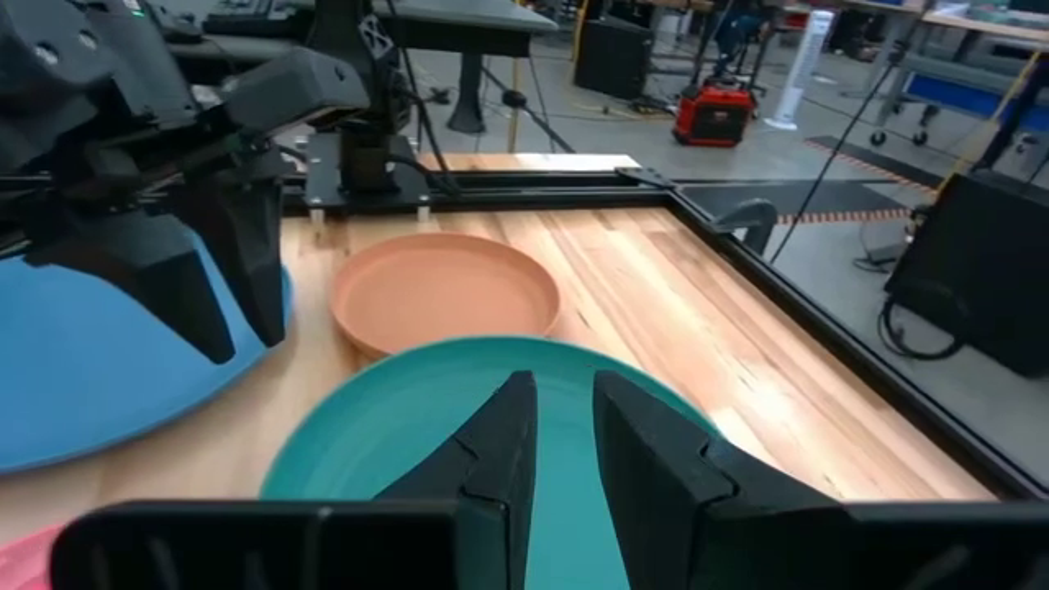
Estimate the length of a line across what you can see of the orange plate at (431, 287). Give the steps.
Physical size ≈ 18.6 cm
Opposite edges: (332, 303), (550, 276)
Size in pixels = √((550 - 332)² + (303 - 276)²) = 220 px
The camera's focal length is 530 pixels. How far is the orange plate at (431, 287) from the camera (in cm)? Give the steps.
Distance = focal length · physical size / size in pixels = 530 · 18.6 / 220 = 44.8 cm
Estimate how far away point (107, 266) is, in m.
0.209
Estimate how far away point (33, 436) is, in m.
0.292
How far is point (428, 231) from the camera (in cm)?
54.9
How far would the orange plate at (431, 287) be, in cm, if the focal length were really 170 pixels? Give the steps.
Distance = focal length · physical size / size in pixels = 170 · 18.6 / 220 = 14.4 cm
